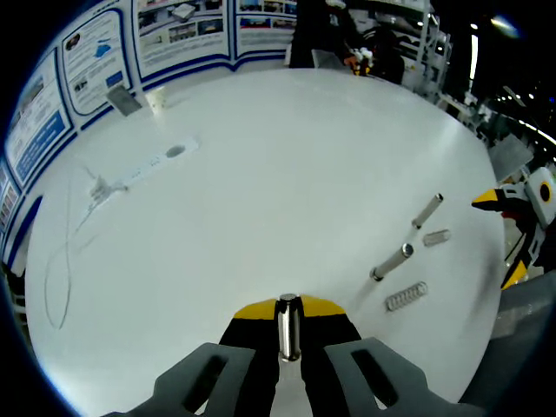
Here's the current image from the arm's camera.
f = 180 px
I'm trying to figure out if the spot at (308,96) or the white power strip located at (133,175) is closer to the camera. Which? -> white power strip located at (133,175)
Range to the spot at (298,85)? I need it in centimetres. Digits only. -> 55.2
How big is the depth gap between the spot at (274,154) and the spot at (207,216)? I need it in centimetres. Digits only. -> 7.3
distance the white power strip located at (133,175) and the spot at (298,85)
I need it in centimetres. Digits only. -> 59.7
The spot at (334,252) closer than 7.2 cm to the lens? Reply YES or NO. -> NO
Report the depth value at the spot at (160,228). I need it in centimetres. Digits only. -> 18.8
